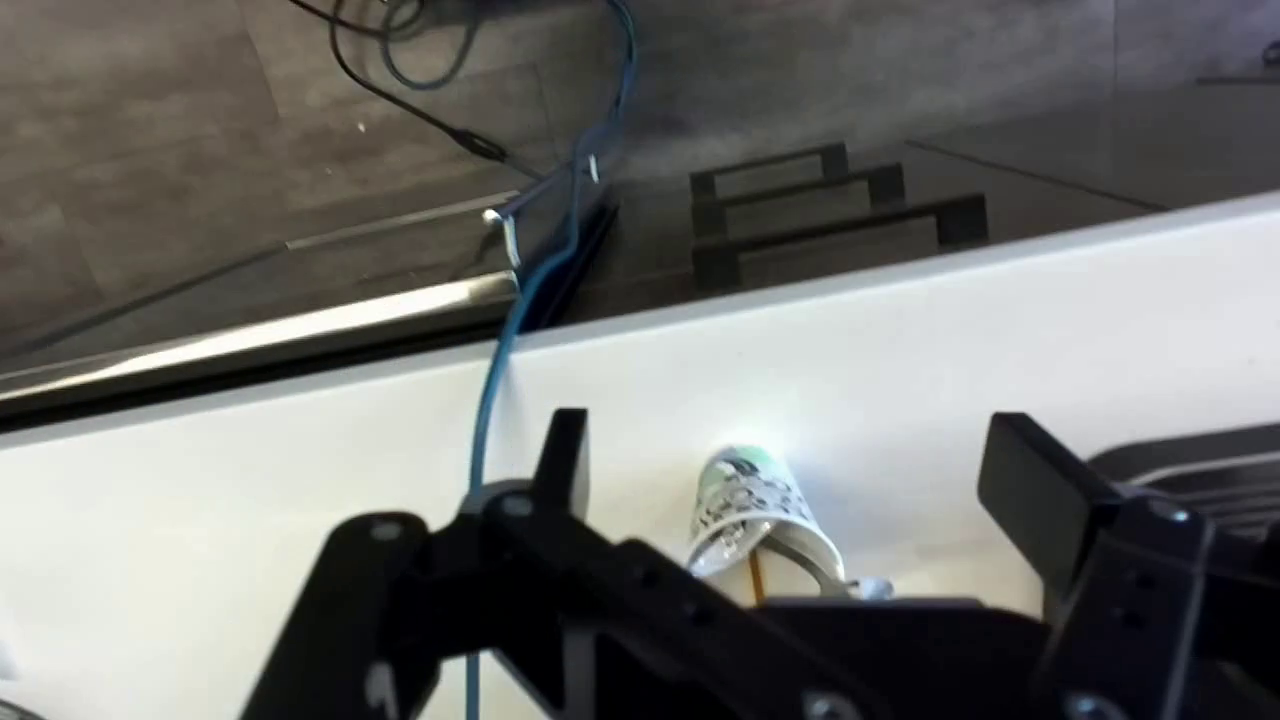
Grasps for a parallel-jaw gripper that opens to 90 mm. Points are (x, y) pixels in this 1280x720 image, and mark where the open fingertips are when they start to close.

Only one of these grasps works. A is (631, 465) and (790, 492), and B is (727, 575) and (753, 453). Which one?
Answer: B

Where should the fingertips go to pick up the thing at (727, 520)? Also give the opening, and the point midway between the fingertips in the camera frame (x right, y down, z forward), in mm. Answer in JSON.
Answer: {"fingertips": [[686, 523], [846, 526]], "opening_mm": 90, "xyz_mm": [68, 92, 416]}

